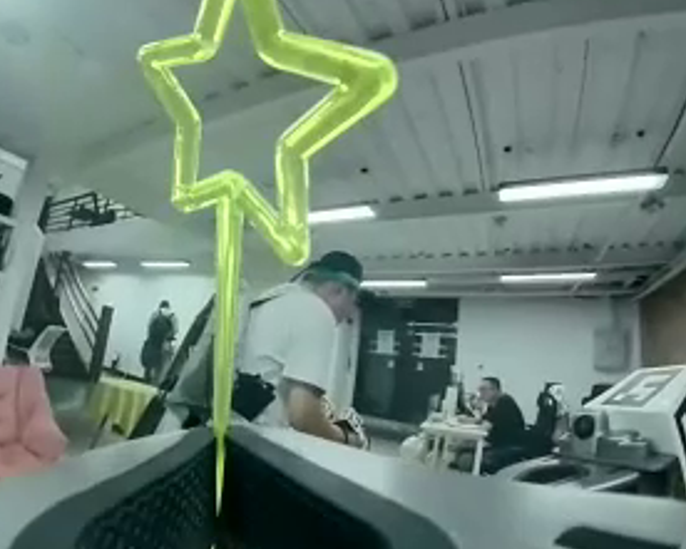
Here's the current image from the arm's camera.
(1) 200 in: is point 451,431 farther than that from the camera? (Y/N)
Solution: N
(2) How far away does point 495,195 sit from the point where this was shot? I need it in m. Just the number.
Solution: 3.654
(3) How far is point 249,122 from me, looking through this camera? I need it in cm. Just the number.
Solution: 265.6
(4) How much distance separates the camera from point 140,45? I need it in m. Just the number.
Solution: 1.811
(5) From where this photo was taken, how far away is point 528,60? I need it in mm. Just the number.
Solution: 2047
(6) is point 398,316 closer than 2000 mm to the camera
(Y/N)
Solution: N
